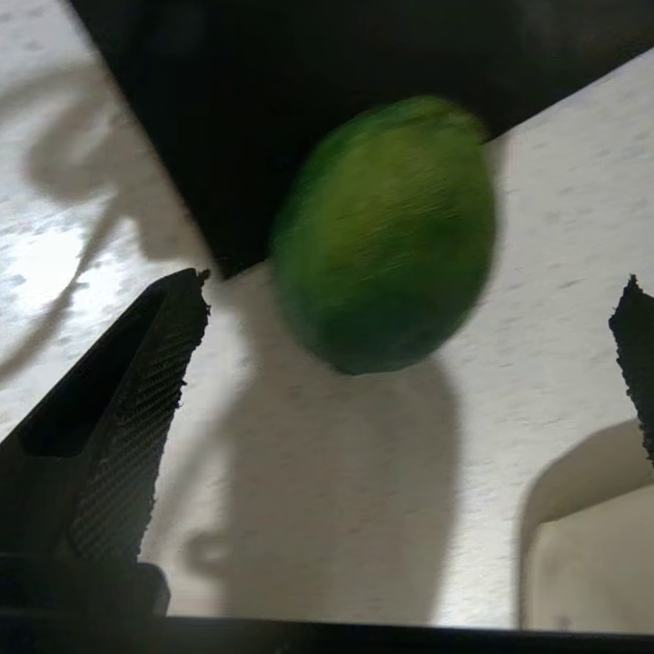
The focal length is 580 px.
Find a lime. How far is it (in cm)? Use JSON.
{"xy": [388, 237], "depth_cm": 14.4}
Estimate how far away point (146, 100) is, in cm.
15.3
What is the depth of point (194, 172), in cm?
16.4
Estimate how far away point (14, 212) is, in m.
0.153
